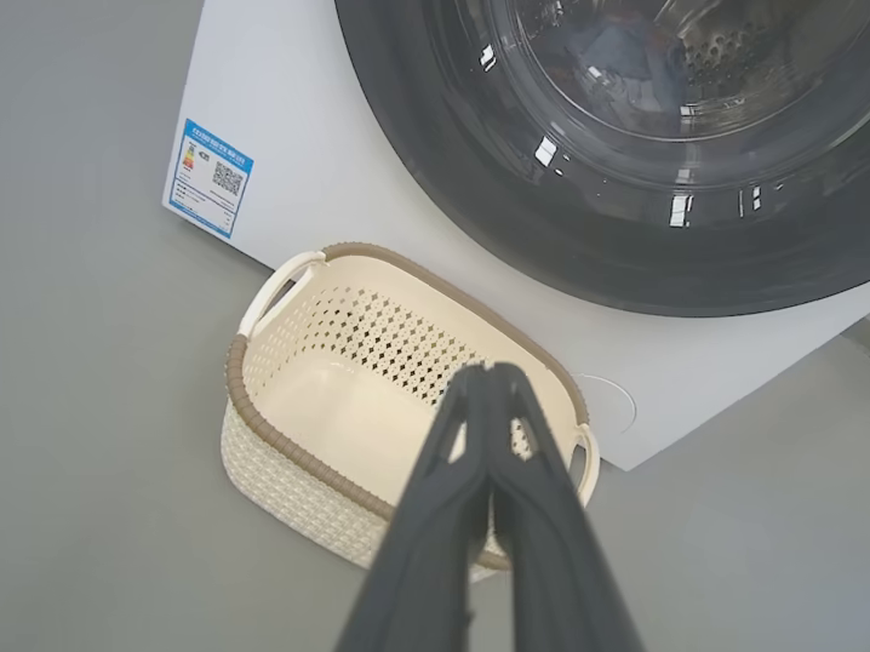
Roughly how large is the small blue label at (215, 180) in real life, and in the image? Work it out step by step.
Real size ≈ 7.0 cm
Endpoints: (173, 168), (243, 189)
Apparent size = sqrt((243 - 173)^2 + (189 - 168)^2) = 73 px
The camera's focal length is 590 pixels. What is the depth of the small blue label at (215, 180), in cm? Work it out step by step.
Depth = focal length * real size / apparent size = 590 * 7.0 / 73 = 56.6 cm
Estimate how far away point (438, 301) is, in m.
0.543
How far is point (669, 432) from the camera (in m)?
0.614
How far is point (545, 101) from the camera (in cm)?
45.0
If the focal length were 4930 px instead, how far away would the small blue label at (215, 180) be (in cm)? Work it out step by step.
Depth = focal length * real size / apparent size = 4930 * 7.0 / 73 = 472.7 cm
